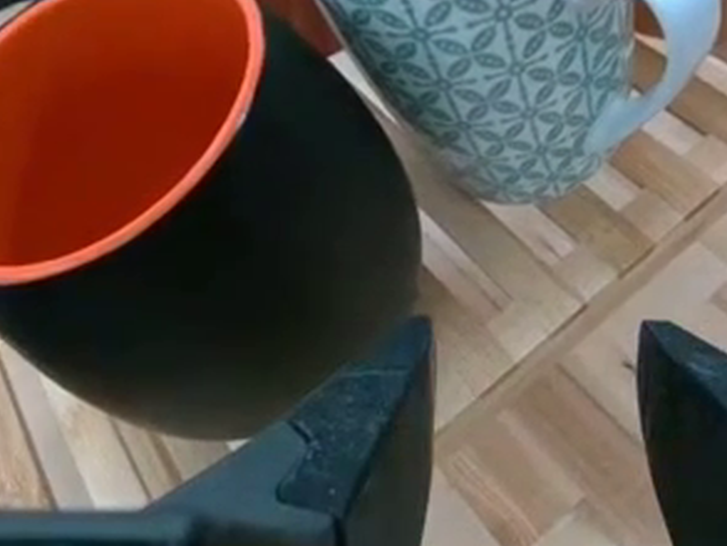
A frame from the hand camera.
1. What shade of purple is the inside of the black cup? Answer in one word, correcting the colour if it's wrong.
Orange
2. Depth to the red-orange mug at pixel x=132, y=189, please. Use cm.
23.8 cm.
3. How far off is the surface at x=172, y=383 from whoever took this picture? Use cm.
18.4 cm.
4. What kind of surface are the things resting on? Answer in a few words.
A wooden parquet-style surface
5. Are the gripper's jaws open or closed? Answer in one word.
Open
